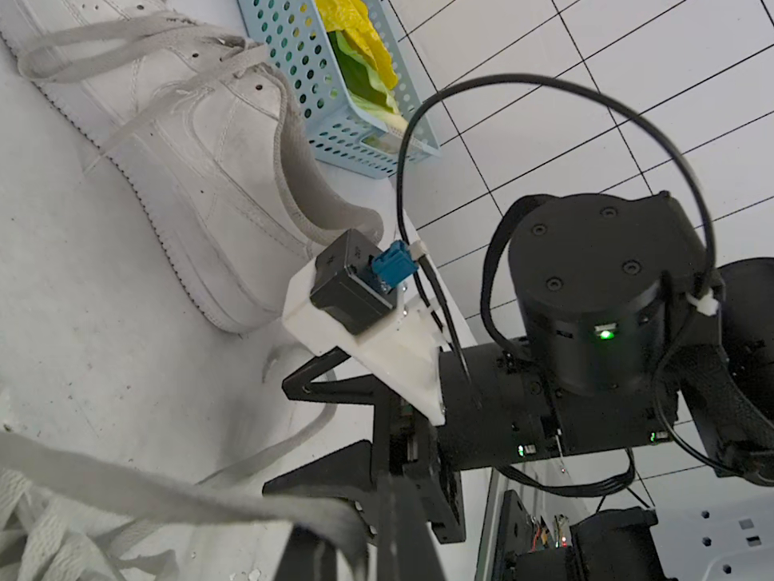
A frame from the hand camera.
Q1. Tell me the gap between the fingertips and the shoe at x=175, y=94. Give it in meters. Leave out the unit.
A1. 0.229

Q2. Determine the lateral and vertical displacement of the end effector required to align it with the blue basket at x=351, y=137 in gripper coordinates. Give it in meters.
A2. right 0.023 and down 0.079

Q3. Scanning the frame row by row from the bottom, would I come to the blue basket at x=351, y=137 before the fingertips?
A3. no

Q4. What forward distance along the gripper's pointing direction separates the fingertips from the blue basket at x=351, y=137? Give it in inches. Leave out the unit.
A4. 16.1

